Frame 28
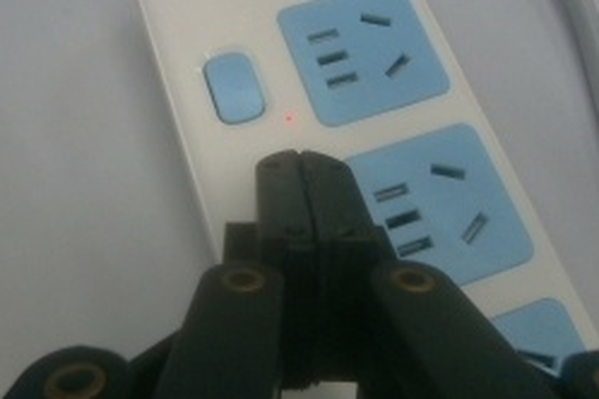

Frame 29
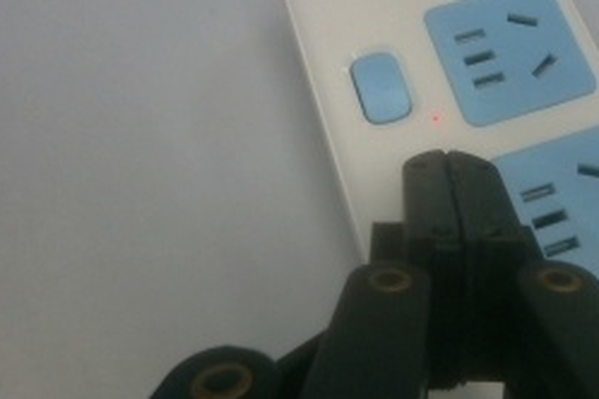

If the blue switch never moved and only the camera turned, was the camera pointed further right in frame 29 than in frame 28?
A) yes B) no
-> B) no
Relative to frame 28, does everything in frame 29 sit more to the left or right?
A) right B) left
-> A) right
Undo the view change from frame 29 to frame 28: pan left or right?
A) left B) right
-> A) left
